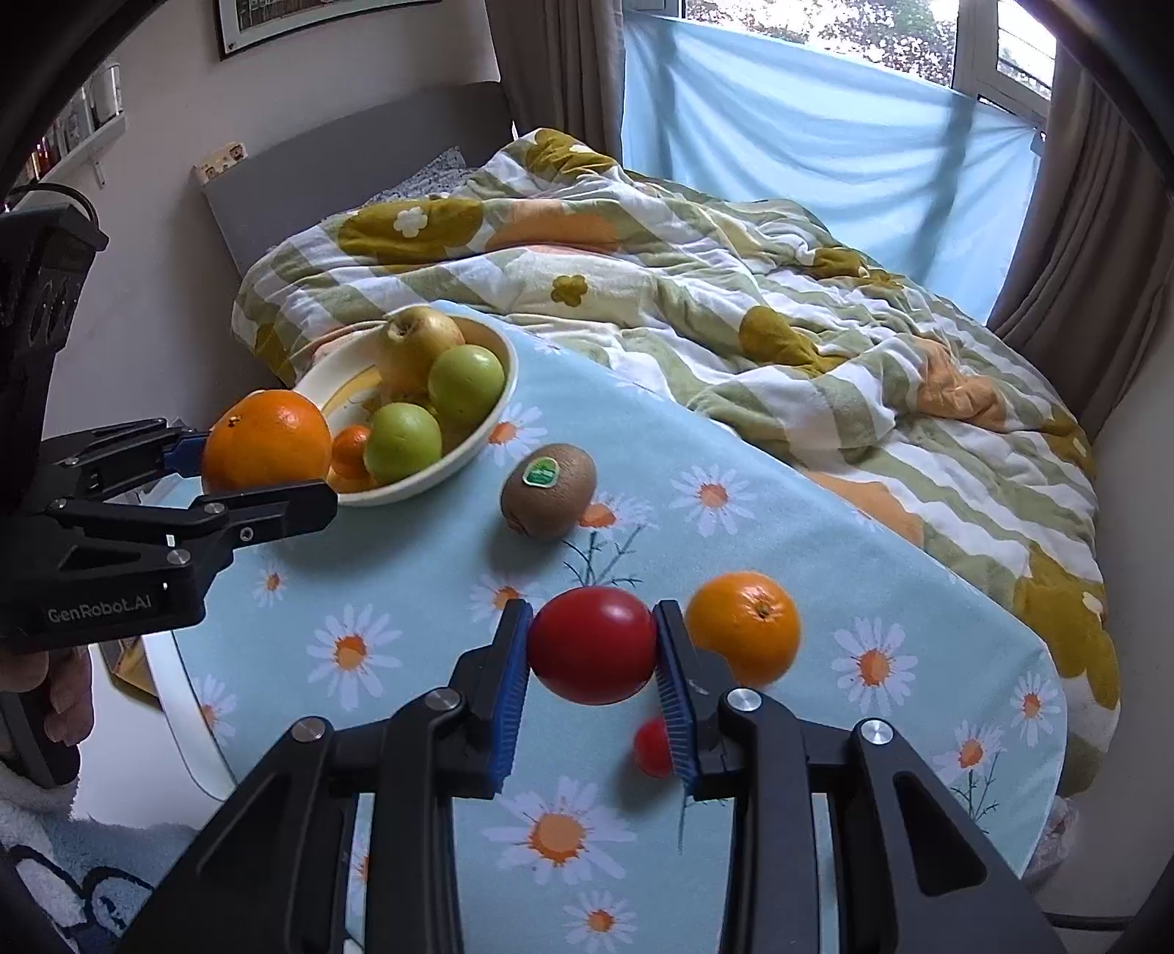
- Working up from the photo's lower edge, would the red fruit near <593, 641> be met sooner than the kiwi?
- Yes
- Which way would a fan aimed from the kiwi at the tiny orange fruit near <743, 617> push the air, right or left as seen by the camera?
- Right
- If x runs from the photo's left edge rightward, is the tiny orange fruit near <743, 617>'s x minus the kiwi's x negative?
- No
- Sorting items by how far they are from the camera, farthest first, does the red fruit near <593, 641> come after the kiwi?
- Yes
- If a banner gradually covered the image from the bottom up, which of the kiwi or the red fruit near <593, 641> would be hidden first?
- The red fruit
